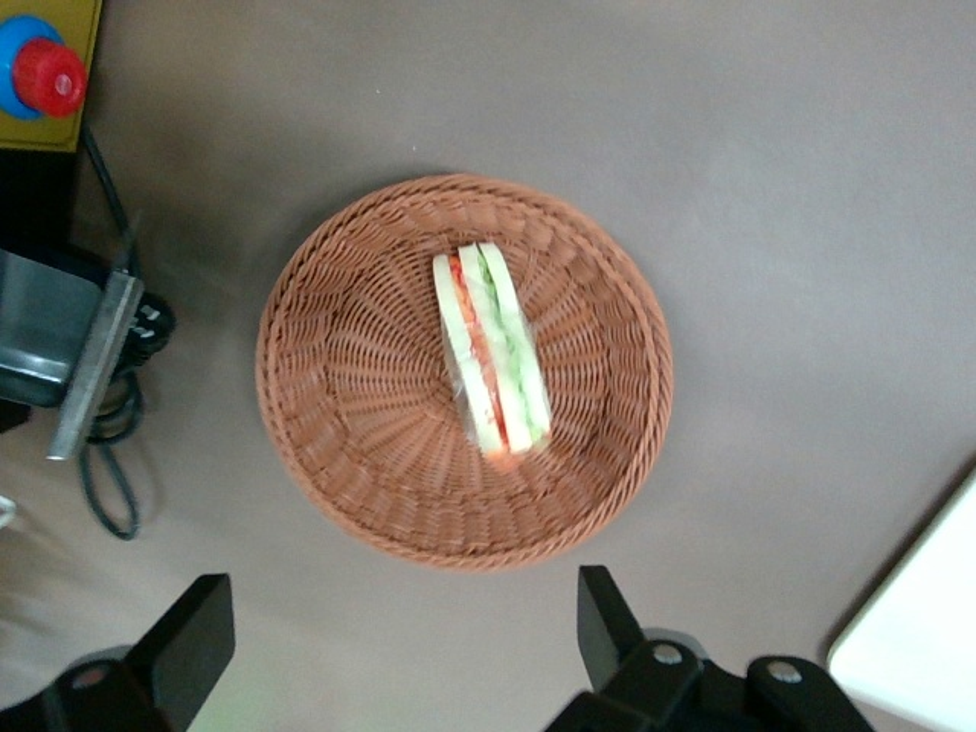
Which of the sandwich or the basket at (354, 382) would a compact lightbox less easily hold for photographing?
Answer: The basket.
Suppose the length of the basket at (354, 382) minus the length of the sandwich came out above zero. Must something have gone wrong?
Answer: No.
